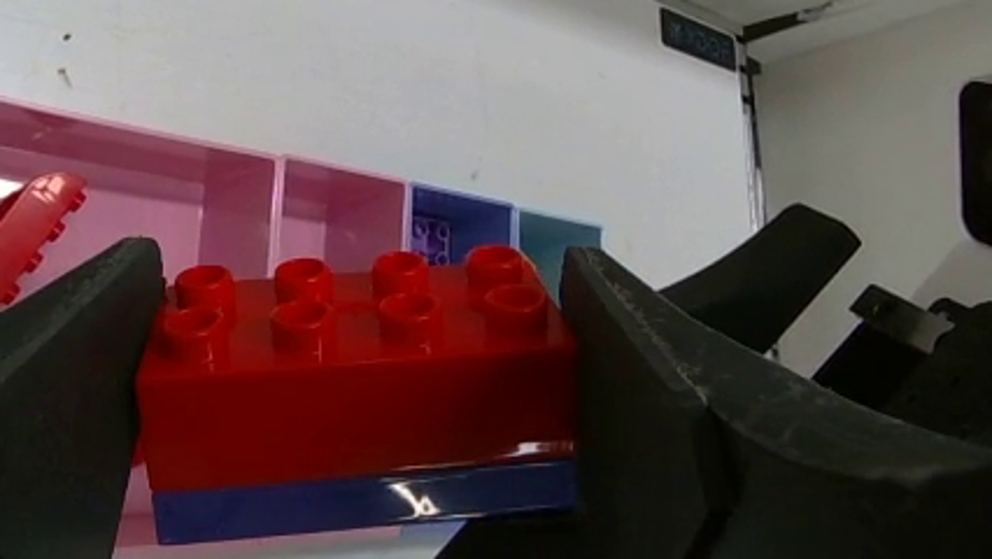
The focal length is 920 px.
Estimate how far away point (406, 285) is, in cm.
14.5
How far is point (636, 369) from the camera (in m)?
0.099
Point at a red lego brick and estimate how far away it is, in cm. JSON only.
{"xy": [308, 373], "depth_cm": 12.8}
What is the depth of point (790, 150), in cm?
87.2
